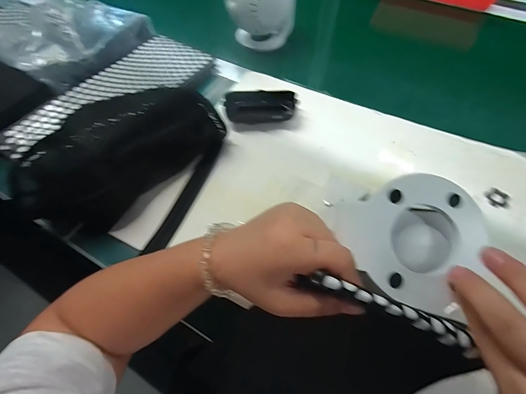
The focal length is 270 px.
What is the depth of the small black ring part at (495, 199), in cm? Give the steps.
Opposite edges: (484, 193), (509, 205)
True span: about 3.5 cm
Span in the image = sqrt((509 - 484)^2 + (205 - 193)^2) = 28 px
Depth = focal length * true span / span in the image = 270 * 3.5 / 28 = 33.8 cm
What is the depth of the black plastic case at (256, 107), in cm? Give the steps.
Opposite edges: (223, 105), (297, 102)
True span: about 11.1 cm
Span in the image = sqrt((297 - 223)^2 + (105 - 102)^2) = 74 px
Depth = focal length * true span / span in the image = 270 * 11.1 / 74 = 40.5 cm
